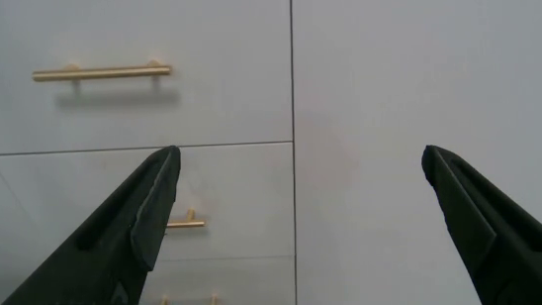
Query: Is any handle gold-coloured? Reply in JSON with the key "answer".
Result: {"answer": "yes"}
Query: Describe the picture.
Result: Two black gripper fingers reach toward pale, flat drawer fronts with gold bar handles, next to a plain pale panel.
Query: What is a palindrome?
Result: A palindrome is a word or phrase that reads the same forwards and backwards.
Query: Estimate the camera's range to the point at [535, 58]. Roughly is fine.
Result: About 36 cm.
